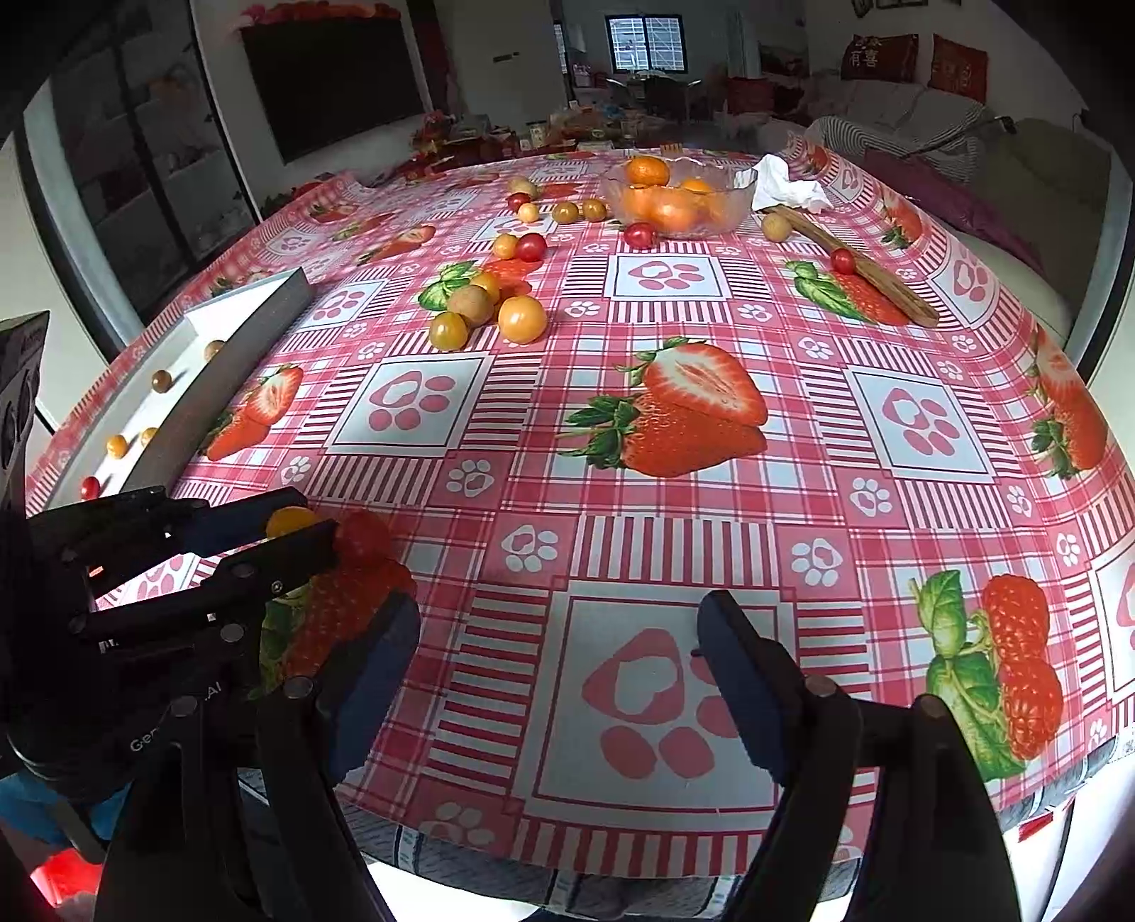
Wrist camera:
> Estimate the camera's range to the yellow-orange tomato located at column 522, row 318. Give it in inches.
Approx. 7.9 in.
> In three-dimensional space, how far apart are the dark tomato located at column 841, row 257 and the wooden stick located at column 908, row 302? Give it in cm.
Approx. 5.9 cm.
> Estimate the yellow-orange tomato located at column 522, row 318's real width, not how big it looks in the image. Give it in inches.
Approx. 0.9 in.
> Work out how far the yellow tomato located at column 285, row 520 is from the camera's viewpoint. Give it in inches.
Approx. 5.6 in.
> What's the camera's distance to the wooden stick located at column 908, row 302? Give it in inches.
Approx. 7.8 in.
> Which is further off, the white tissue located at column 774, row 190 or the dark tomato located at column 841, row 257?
The white tissue.
